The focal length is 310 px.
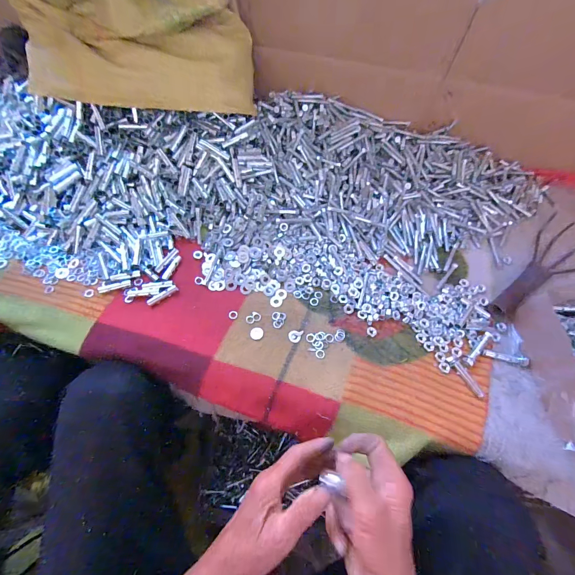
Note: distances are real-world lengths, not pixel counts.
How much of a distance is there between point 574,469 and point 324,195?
47.5 cm

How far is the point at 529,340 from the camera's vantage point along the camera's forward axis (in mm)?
401

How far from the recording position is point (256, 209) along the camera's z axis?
483 mm

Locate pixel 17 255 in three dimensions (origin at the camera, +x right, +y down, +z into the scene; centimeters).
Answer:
(-41.7, -5.0, 47.2)

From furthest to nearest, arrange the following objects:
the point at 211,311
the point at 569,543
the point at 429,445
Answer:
the point at 569,543 → the point at 211,311 → the point at 429,445

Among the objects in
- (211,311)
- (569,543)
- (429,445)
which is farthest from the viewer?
(569,543)

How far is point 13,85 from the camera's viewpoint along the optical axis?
521mm

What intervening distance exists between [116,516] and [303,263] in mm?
406

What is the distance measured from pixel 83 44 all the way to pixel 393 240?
1.774ft

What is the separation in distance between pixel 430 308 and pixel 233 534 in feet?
1.145

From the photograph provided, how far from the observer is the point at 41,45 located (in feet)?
1.477

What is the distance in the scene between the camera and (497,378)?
39.7cm

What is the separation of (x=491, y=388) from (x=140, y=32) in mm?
673

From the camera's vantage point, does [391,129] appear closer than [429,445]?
No

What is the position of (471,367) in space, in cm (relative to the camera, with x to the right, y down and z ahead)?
(23.8, 10.4, 39.6)

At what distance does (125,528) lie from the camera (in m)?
0.381

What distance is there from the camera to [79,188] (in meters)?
0.465

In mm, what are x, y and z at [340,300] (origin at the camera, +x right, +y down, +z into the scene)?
(77, 18, 443)

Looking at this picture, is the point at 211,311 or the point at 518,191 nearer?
the point at 211,311

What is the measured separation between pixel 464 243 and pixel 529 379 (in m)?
0.214

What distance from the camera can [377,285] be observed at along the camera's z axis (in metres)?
0.442

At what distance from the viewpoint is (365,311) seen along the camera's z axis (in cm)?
42.8
